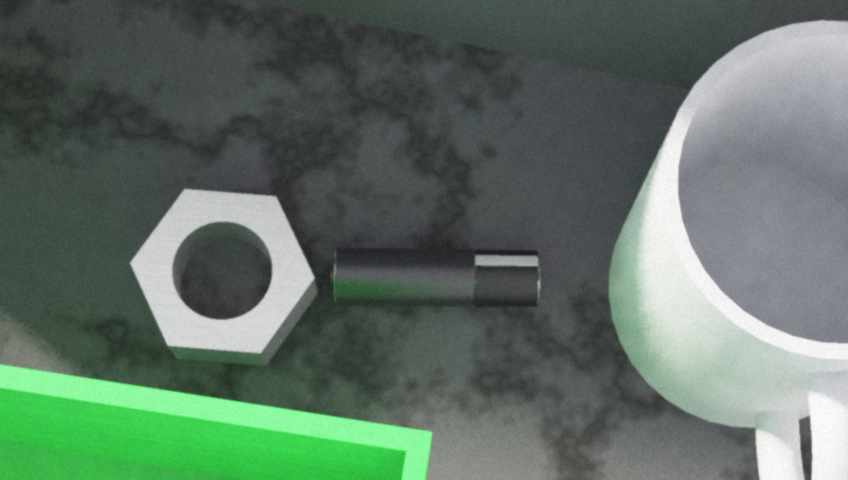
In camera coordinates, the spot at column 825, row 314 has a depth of 20.4 inches.
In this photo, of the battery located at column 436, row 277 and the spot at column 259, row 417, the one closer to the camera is the spot at column 259, row 417.
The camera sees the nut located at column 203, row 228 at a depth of 19.9 inches.
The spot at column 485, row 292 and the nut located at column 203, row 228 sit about 2.8 inches from each other.
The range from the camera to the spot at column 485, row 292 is 20.0 inches.
